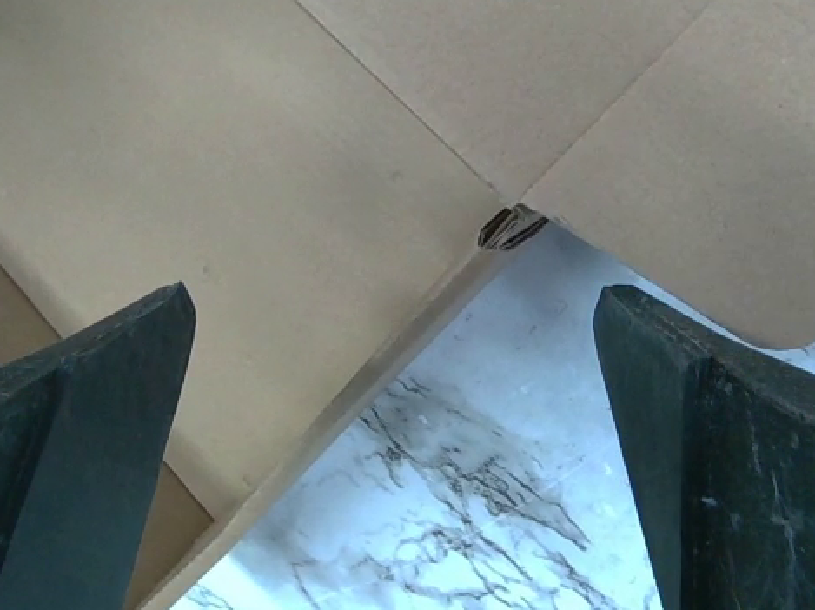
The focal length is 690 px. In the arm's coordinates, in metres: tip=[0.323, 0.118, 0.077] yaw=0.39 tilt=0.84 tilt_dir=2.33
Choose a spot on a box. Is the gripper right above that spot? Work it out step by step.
Box: pixel (249, 46)
Where the gripper would land: (461, 258)
Offset right in the image ≈ -0.072 m
Offset up in the image ≈ 0.063 m
Image right, in the arm's axes = (cos(yaw), sin(yaw)) = (cos(0.39), sin(0.39)) = (0.925, 0.380)
Image up, in the arm's axes = (-sin(yaw), cos(yaw)) = (-0.380, 0.925)
Move = offset right * image right + offset up * image up = -0.072 * (0.925, 0.380) + 0.063 * (-0.380, 0.925) = (-0.091, 0.031) m
Goal = tip + move = (0.323, 0.118) + (-0.091, 0.031) = (0.232, 0.149) m
Distance to move = sqrt((-0.091)^2 + 0.031^2) = 0.096 m
Lined up (within 0.02 m)? 0.096 >= 0.02, so no
